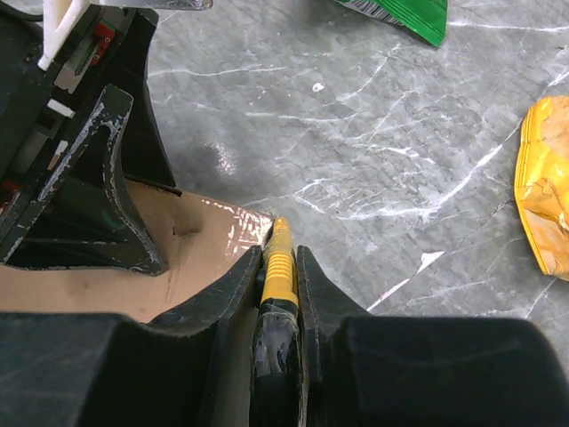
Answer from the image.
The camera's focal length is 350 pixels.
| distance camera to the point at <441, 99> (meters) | 0.316 |
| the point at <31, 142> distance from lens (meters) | 0.142 |
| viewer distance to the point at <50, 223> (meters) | 0.159 |
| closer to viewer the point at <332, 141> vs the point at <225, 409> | point at <225, 409> |
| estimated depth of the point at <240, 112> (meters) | 0.306 |
